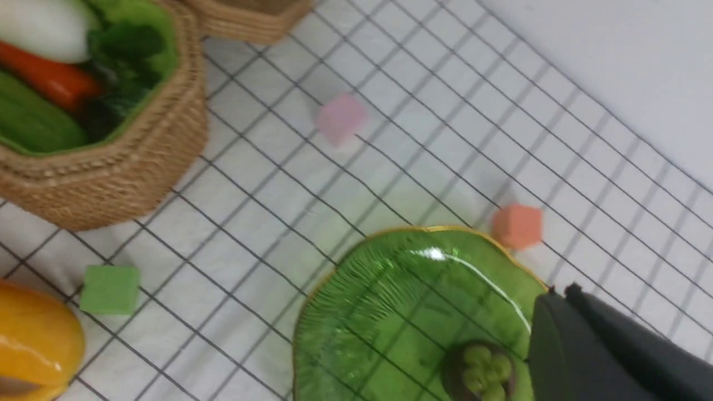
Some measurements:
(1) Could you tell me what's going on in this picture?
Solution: A black gripper part reaches over a white surface with a dark grid, where there are baskets, small colored blocks, a shiny yellow-orange object and a green plate.
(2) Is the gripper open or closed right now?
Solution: Can't tell from this view
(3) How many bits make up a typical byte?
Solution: Eight bits
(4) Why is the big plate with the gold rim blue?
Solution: The plate with the gold rim is actually green, not blue.
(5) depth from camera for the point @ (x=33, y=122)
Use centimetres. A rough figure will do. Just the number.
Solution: 38
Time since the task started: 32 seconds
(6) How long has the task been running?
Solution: The task has been running for 32 seconds.
